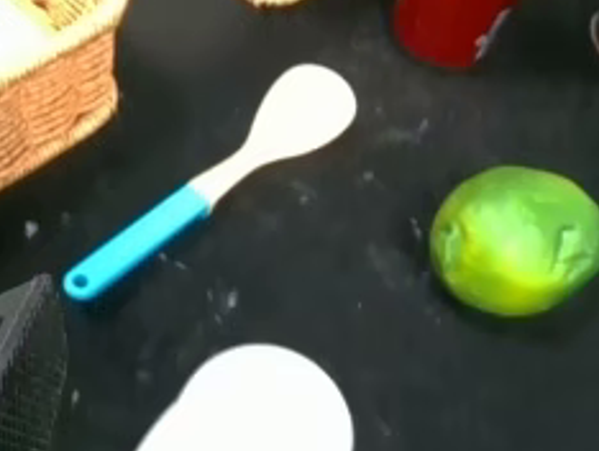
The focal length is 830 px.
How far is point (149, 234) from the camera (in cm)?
35.1
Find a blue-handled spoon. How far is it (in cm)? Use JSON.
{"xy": [308, 106], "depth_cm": 41.2}
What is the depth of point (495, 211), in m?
0.347
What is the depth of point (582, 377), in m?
0.384
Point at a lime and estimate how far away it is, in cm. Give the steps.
Position in the image: (518, 229)
Opposite edges: (458, 297), (572, 183)
Size in the image = √((572 − 458)² + (297 − 183)²) = 161 px
Physical size ≈ 6.9 cm
Distance from the camera = focal length × physical size / size in the image = 830 × 6.9 / 161 = 35.6 cm
